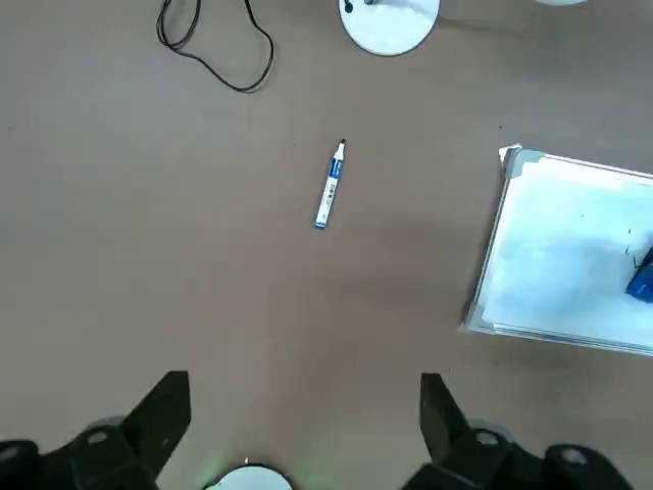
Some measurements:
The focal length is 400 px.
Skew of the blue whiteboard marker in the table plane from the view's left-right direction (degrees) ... 74
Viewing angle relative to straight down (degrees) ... 11
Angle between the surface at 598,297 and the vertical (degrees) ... 89
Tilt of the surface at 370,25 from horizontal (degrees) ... 6
